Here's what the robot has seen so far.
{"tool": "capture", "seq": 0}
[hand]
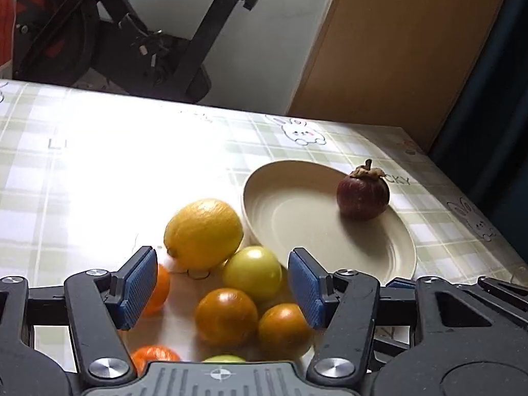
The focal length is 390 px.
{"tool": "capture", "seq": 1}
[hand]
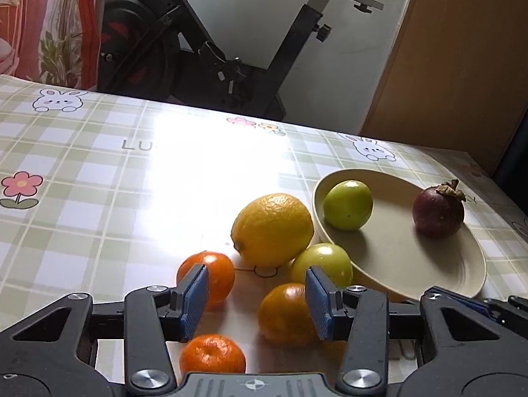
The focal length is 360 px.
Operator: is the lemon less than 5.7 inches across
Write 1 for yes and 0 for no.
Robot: 1
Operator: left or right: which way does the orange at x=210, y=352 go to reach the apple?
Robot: right
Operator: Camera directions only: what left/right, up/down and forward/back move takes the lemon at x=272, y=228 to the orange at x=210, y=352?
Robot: left 1.4 inches, down 2.3 inches, back 2.9 inches
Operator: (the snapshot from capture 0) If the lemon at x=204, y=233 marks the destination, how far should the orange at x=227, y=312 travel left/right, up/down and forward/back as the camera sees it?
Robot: left 0.7 inches, up 1.8 inches, forward 1.6 inches
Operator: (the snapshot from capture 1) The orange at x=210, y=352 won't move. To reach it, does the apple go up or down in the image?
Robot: down
